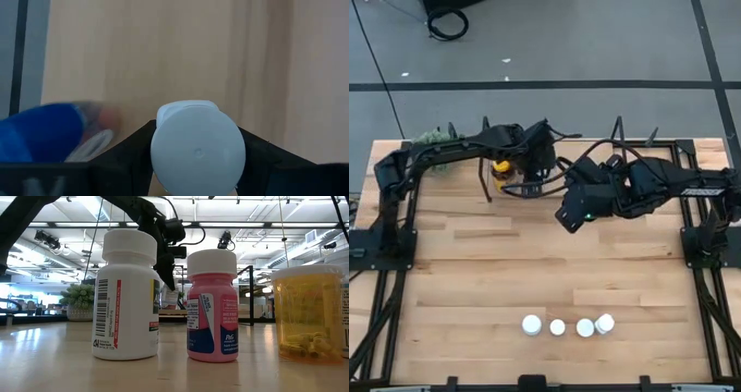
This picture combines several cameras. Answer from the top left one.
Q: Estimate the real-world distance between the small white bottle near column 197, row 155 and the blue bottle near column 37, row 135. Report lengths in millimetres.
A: 87
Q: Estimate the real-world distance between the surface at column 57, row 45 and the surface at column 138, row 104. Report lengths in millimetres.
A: 111
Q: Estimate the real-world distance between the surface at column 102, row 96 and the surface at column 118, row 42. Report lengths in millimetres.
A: 58
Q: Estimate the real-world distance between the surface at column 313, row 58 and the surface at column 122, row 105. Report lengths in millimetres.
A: 219
